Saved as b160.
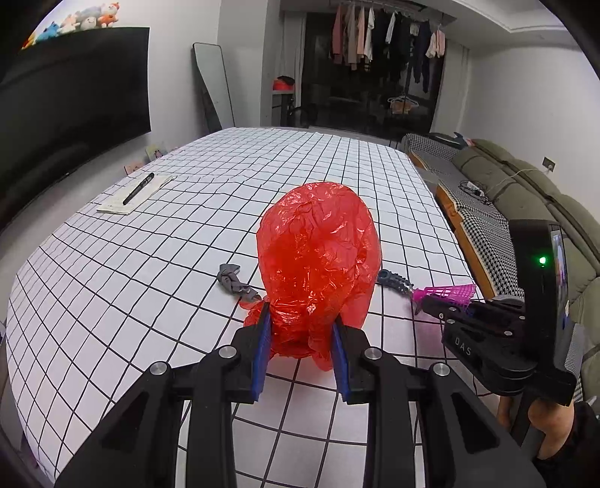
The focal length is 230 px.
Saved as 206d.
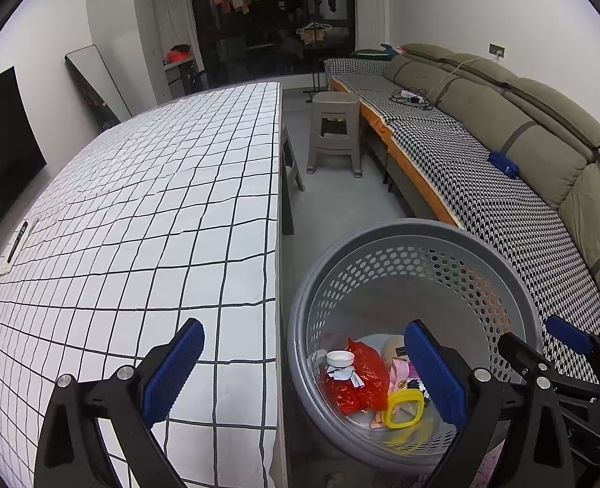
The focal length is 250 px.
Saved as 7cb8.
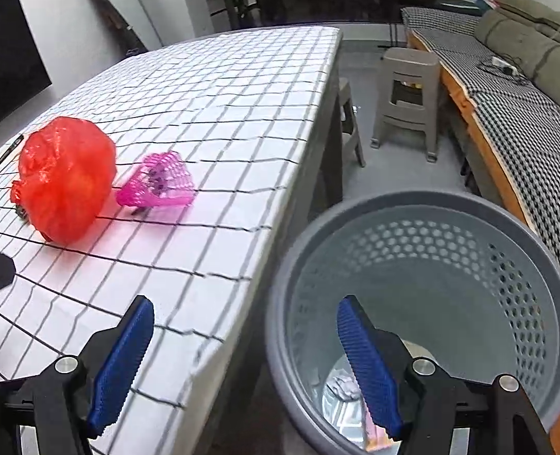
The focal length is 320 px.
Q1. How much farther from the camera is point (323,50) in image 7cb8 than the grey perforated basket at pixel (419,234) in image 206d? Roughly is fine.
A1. 328 mm

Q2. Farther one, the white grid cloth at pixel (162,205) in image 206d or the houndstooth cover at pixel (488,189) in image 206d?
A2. the houndstooth cover

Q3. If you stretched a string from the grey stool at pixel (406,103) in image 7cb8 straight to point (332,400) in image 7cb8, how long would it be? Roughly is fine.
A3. 1475 mm

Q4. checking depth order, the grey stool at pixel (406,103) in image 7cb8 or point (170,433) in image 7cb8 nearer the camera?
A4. point (170,433) in image 7cb8

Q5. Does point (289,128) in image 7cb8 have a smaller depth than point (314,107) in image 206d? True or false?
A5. true

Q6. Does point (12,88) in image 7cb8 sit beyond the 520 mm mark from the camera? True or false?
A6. true

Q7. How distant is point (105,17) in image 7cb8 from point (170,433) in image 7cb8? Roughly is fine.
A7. 2594 mm

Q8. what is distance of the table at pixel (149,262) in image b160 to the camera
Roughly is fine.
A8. 267 mm

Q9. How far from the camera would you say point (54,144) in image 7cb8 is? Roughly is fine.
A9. 205 mm

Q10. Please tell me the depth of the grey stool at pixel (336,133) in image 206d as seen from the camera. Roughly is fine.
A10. 1517 mm

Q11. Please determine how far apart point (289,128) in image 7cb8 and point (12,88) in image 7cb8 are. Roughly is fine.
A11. 1664 mm

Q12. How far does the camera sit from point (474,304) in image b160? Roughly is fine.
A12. 170 mm

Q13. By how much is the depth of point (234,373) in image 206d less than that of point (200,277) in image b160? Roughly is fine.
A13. 106 mm

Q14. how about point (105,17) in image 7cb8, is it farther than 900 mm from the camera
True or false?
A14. true

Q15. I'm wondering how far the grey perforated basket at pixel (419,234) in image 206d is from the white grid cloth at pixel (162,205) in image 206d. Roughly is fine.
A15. 329 mm

